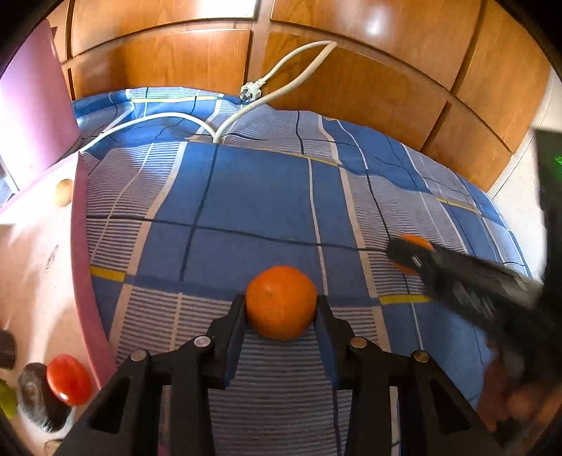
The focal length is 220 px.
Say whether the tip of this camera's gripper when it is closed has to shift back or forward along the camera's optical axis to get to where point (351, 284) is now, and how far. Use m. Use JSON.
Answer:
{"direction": "forward", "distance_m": 0.019}

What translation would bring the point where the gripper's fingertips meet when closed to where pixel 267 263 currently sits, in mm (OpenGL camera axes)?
(-8, 22, -15)

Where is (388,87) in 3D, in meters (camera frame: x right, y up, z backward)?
(0.193, 0.277, -0.269)

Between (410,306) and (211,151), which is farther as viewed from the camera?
(211,151)

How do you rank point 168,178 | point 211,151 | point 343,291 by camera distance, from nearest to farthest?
point 343,291, point 168,178, point 211,151

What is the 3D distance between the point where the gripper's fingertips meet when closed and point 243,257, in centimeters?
3.8

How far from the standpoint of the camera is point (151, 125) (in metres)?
0.221

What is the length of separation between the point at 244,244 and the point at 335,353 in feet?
0.329

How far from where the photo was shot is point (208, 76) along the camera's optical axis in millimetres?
255

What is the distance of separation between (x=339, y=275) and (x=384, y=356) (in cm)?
9.0

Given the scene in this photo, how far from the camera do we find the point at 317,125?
0.283m

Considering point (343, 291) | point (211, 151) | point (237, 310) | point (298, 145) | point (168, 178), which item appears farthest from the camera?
point (298, 145)

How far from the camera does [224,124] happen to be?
0.175m

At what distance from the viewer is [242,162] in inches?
7.77

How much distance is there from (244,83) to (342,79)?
0.161 metres

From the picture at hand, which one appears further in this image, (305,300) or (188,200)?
(188,200)

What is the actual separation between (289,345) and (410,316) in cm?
10.1

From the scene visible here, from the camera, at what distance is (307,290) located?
0.347 feet

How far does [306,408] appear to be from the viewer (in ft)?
0.304

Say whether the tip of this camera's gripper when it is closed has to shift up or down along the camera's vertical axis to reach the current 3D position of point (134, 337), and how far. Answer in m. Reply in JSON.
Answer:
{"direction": "down", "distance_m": 0.019}

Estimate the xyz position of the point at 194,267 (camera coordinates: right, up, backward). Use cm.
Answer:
(-5.5, -1.5, -13.1)

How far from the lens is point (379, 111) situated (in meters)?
0.310

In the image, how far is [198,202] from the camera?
0.164m

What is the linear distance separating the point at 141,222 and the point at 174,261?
0.152 feet

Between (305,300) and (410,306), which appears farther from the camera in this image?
(410,306)

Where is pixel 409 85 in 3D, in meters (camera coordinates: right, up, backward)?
(0.237, 0.289, -0.256)

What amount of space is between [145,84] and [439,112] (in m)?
0.562
